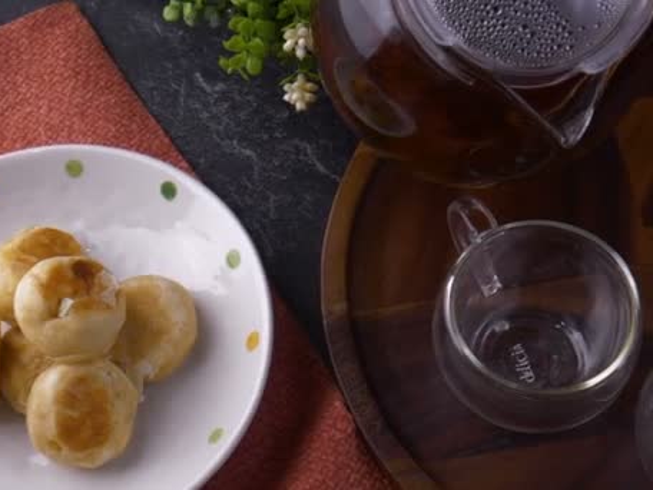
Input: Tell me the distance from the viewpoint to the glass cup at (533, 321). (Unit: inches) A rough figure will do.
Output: 29in.
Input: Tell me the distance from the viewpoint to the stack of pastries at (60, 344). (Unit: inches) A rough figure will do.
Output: 27in.
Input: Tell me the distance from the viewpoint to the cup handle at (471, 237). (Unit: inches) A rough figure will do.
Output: 28in.
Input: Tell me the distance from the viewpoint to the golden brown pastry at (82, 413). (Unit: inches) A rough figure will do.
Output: 27in.
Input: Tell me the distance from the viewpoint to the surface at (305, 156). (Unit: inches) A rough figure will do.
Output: 32in.
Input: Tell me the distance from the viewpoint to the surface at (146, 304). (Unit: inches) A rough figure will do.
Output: 28in.
